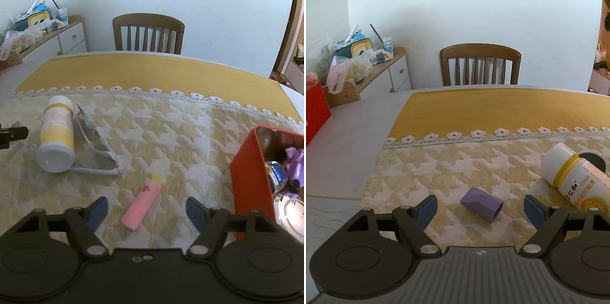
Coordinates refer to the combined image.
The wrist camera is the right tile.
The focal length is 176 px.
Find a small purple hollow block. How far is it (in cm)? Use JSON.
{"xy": [482, 206], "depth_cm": 15.4}
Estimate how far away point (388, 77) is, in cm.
60.1
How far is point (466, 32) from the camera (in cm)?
78.8
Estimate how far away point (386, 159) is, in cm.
21.4
